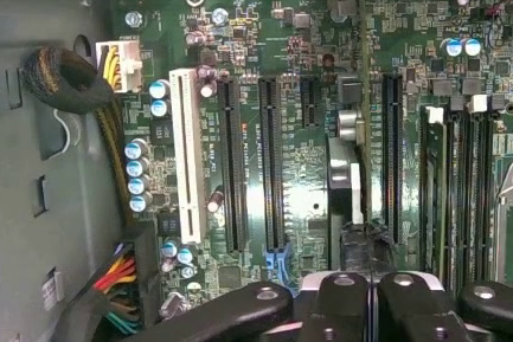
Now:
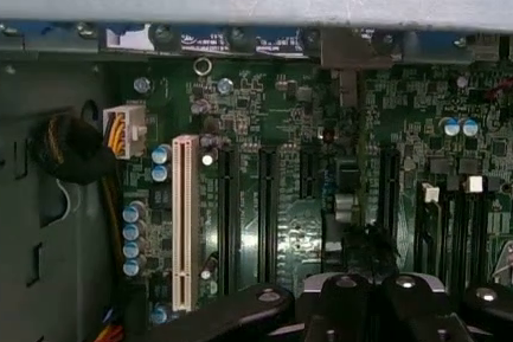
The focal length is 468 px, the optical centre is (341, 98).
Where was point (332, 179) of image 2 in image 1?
[334, 105]
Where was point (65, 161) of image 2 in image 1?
[60, 89]
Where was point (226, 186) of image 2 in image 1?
[227, 117]
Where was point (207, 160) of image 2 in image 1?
[207, 92]
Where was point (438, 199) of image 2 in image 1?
[443, 119]
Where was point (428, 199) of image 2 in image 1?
[432, 120]
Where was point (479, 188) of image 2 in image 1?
[483, 108]
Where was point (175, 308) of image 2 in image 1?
[185, 240]
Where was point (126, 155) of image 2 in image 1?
[123, 89]
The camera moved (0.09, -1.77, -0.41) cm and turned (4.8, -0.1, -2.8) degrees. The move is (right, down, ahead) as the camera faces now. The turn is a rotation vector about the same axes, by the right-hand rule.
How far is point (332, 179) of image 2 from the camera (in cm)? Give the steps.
Same point in image 1: (334, 105)
Lens distortion: small
Without the rotation = (334, 105) rotated by (-4.8, 0.1, 2.8) degrees = (333, 144)
Disparity in y = 144 - 179 = -35 px
Pixels from centre = 144 - 98 = 46 px
Depth = (focal length · move down - pixels from centre · move ahead) / disparity = (468 · (-1.77) - 46 · (-0.41)) / (-35) = (-828.36 - (-18.86)) / (-35) = -809.5 / (-35) = 23.1 cm
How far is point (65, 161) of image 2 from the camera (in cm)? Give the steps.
Same point in image 1: (60, 89)
Lens distortion: small
Without the rotation = (60, 89) rotated by (-4.8, 0.1, 2.8) degrees = (61, 115)
Disparity in y = 115 - 161 = -46 px
Pixels from centre = 115 - 98 = 17 px
Depth = (focal length · move down - pixels from centre · move ahead) / disparity = (468 · (-1.77) - 17 · (-0.41)) / (-46) = (-828.36 - (-6.97)) / (-46) = -821.39 / (-46) = 17.9 cm
